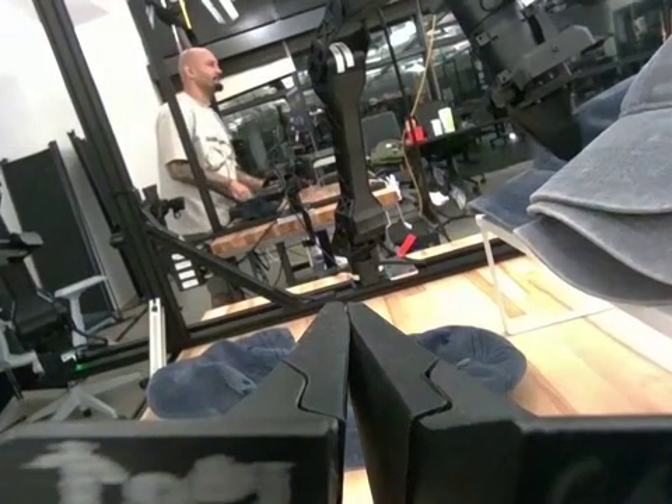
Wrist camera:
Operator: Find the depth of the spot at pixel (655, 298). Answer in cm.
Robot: 24.6
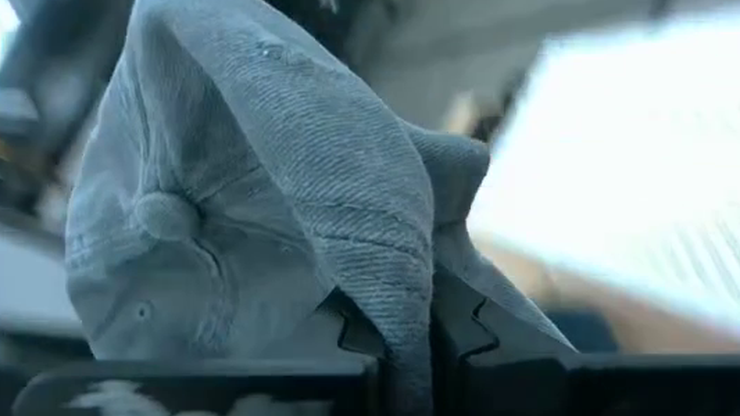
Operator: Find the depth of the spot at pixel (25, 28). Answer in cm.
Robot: 300.6
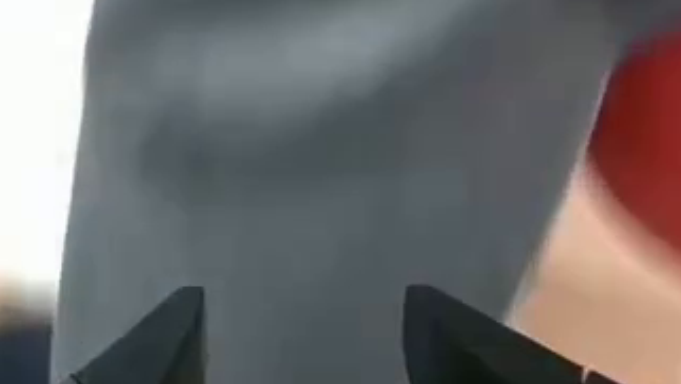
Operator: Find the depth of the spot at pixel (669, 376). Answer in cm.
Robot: 31.3
